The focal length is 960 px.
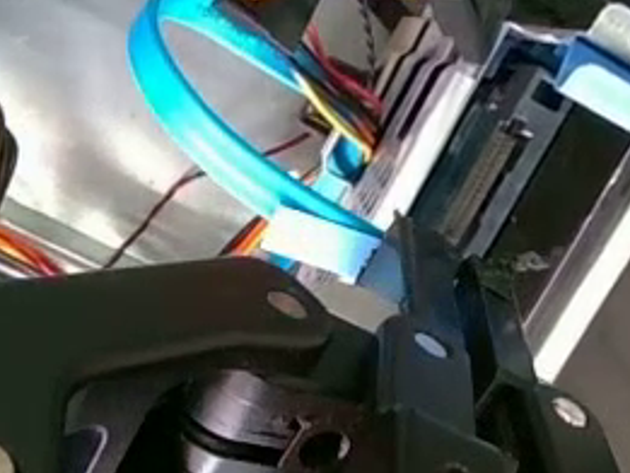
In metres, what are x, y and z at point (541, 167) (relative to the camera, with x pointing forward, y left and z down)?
(0.169, -0.040, -0.012)

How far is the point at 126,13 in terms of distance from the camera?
30.8cm

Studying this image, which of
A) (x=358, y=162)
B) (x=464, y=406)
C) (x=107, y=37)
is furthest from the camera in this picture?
(x=107, y=37)

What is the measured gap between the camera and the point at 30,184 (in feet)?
1.047

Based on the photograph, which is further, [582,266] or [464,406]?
[582,266]

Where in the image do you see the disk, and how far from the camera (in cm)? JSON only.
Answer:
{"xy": [496, 148], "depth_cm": 17.0}

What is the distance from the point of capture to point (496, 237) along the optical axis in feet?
0.564

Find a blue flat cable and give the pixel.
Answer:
(179,124)

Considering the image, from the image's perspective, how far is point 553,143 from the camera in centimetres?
16.8

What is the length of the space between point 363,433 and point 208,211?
228mm

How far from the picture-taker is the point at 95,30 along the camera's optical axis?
12.17 inches

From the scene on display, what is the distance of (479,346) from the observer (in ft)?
0.442

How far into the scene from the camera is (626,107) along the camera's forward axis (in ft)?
0.515

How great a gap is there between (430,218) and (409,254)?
1.17 inches

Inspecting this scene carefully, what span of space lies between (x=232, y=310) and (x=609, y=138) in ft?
0.290

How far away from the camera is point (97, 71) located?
1.024 feet

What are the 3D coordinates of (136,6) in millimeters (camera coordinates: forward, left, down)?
(308, 55, -70)

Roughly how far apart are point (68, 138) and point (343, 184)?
0.123 m
